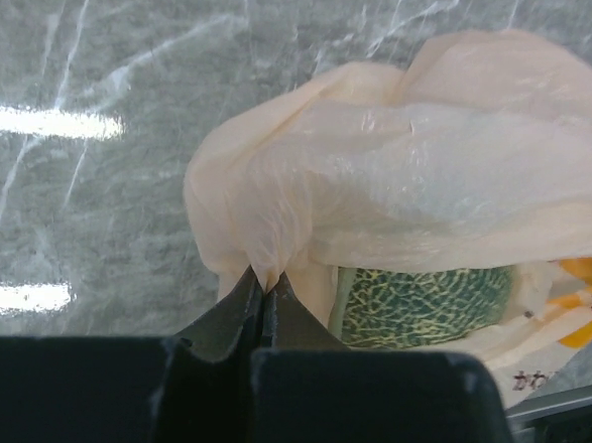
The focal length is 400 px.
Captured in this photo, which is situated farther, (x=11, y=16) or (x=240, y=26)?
(x=240, y=26)

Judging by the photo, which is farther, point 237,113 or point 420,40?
point 420,40

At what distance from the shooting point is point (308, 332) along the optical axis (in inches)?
3.28

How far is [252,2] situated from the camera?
0.846 ft

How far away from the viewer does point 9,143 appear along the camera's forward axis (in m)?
0.213

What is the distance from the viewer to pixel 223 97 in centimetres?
25.6

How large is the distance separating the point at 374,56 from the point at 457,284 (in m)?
0.189

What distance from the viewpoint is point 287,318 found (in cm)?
9.1

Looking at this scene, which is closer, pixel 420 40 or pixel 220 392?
pixel 220 392

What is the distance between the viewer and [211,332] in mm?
82

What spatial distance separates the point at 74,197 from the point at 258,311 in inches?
7.11

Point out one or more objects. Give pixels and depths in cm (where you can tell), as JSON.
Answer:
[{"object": "melon", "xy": [423, 305], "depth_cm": 19.2}, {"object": "bag film", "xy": [418, 173]}]

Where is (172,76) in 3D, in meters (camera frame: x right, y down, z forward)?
(-0.076, -0.090, 0.243)

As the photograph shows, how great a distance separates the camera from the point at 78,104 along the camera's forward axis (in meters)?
0.224

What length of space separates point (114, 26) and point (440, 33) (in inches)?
9.50

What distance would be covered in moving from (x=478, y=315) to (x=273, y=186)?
0.430 feet

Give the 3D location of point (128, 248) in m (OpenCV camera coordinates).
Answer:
(-0.104, 0.017, 0.241)

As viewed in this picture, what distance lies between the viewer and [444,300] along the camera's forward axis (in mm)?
191
